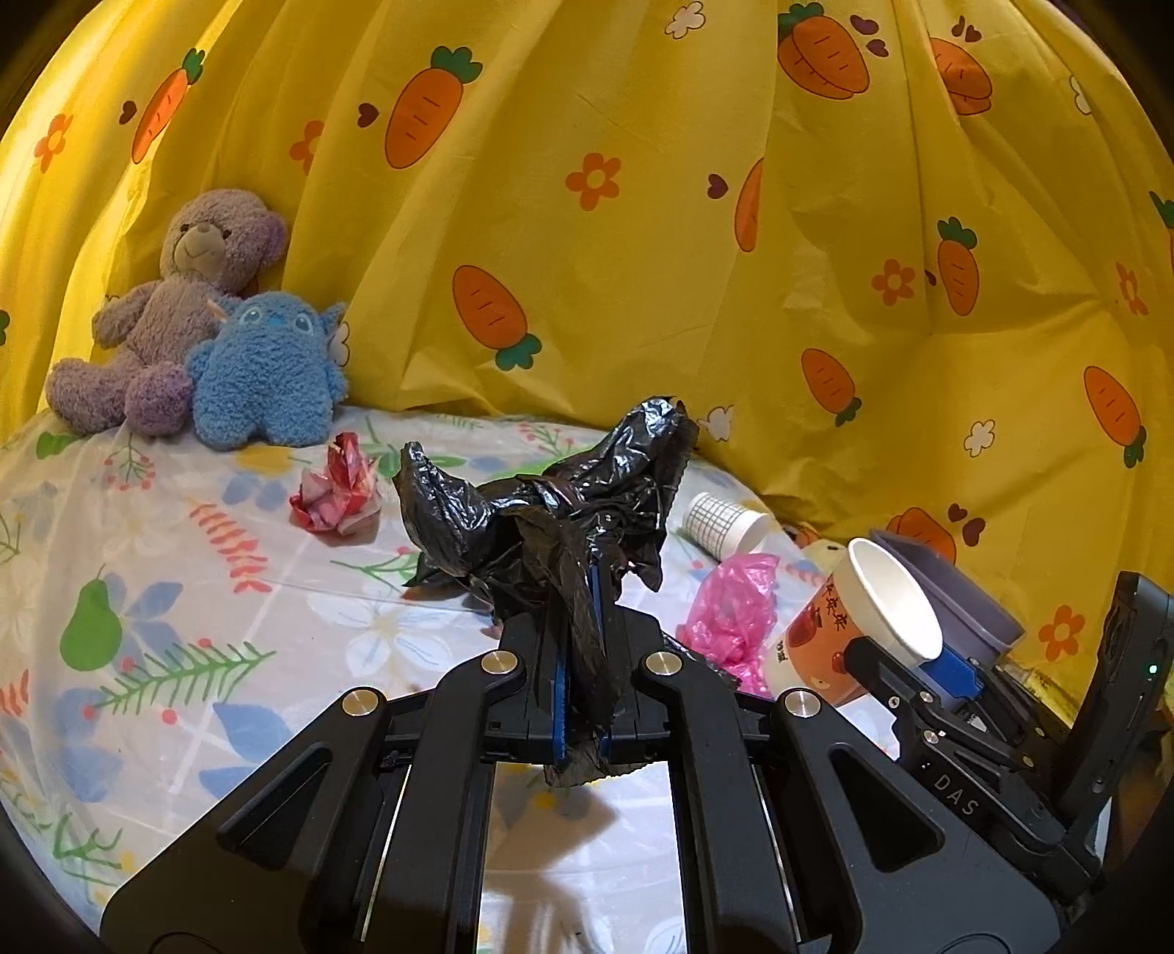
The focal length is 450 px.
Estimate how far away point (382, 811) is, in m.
0.052
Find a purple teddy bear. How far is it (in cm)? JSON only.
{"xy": [234, 240], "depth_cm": 38.0}
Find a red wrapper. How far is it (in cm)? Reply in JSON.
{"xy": [340, 501], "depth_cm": 29.6}
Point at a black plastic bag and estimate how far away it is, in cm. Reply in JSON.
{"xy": [511, 531], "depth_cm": 14.1}
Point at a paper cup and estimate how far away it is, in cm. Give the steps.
Location: (723, 528)
Edges: (715, 559), (734, 503)
Size in pixels = sqrt((734 - 715)^2 + (559 - 503)^2) = 59 px
Real size: about 5.9 cm
Depth = focal length * real size / size in pixels = 450 * 5.9 / 59 = 45.0 cm
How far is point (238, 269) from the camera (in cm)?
40.8
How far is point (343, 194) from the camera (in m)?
0.410
